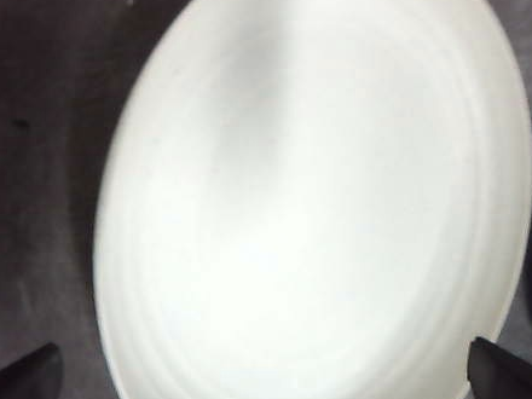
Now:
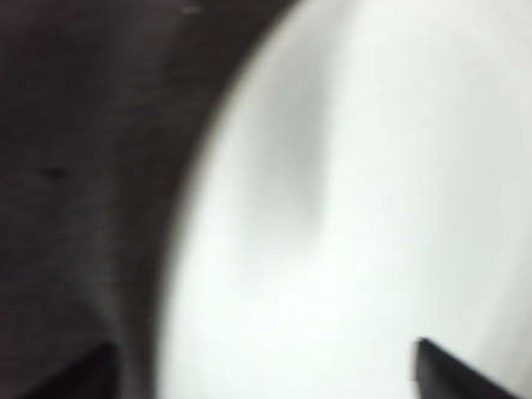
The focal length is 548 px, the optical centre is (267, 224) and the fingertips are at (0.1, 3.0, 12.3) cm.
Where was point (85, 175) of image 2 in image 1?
[45, 127]
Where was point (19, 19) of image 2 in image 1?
out of view
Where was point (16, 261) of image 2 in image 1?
out of view
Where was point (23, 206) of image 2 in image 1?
out of view
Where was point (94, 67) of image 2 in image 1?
[53, 44]
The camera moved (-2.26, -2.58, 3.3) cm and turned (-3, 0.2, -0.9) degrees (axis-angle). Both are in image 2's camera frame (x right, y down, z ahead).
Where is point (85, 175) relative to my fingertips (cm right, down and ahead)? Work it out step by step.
Match in image 1: (45, 127)
Lens distortion: small
Corrected for the turn = (45, 127) rotated by (3, -0.2, 0.9) degrees = (42, 93)
Parallax in y = 93 - 175 = -82 px
Pixels from centre = 93 - 224 = -131 px
Depth = (focal length * move down - pixels from centre * move ahead) / parallax = (548 * (-2.58) - (-131) * 3.3) / (-82) = (-1413.84 - (-432.3)) / (-82) = -981.54 / (-82) = 12.0 cm
Right of the camera = (x - centre x) * depth / focal length = (85 - 267) * 12.0 / 548 = -4.0 cm
Down from the camera = (y - centre y) * depth / focal length = (175 - 224) * 12.0 / 548 = -1.1 cm
Offset = (right, down, depth) - fingertips = (-4.0, -1.1, 12.0) - (0.1, 3.0, 12.3) = (-4.1, -4.1, -0.3) cm
Would the fingertips close on that exact spot? no
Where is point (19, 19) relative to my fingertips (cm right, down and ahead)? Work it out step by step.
Match in image 1: out of view, so can't triangulate
Depth by eye ≈ 10.7 cm
Right of the camera = (x - centre x) * depth / focal length = (19 - 267) * 10.7 / 548 = -4.8 cm
Down from the camera = (y - centre y) * depth / focal length = (19 - 224) * 10.7 / 548 = -4.0 cm
Offset = (right, down, depth) - fingertips = (-4.8, -4.0, 10.7) - (0.1, 3.0, 12.3) = (-4.9, -7.0, -1.6) cm
Would the fingertips close on that exact spot? no
